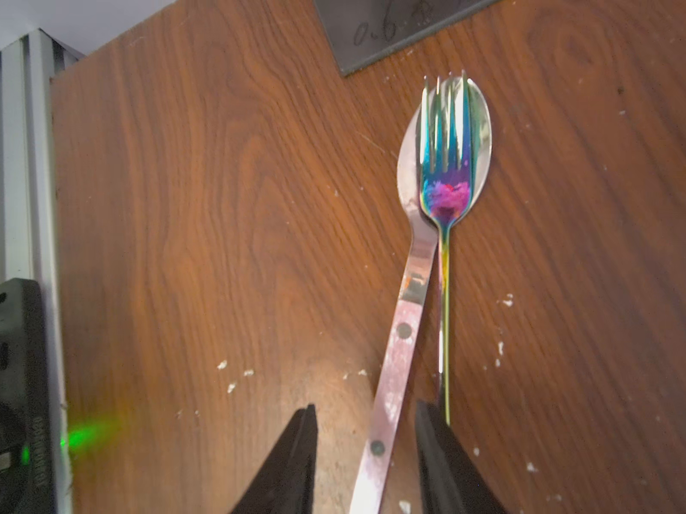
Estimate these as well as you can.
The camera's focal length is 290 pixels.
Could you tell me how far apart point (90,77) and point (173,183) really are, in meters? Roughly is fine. 0.13 m
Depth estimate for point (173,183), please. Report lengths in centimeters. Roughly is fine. 19 cm
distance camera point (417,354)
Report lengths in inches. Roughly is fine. 5 in
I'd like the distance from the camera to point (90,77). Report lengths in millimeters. 231 mm
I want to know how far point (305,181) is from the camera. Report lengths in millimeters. 161 mm
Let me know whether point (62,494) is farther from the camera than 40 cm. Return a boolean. False
